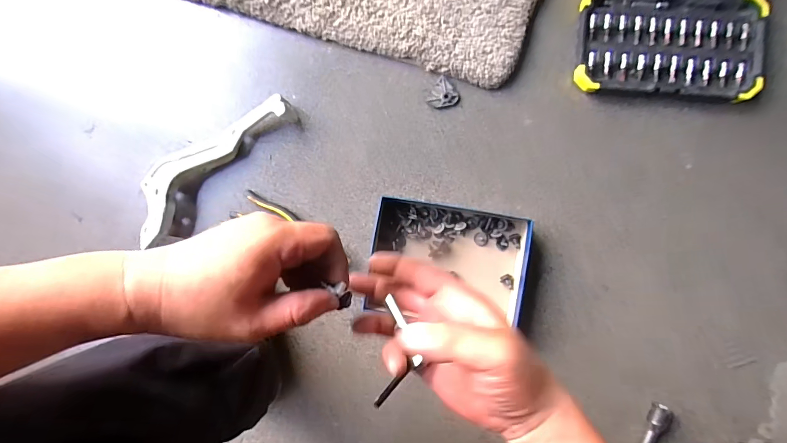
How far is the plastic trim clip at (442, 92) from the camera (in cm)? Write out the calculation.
Edges: (434, 83), (456, 105)
Actual span ~ 5.0 cm
Span in pixels = sqrt((456 - 434)**2 + (105 - 83)**2) = 31 px
Focal length ~ 360 px
Depth = focal length * actual span / span in pixels = 360 * 5.0 / 31 = 58.1 cm
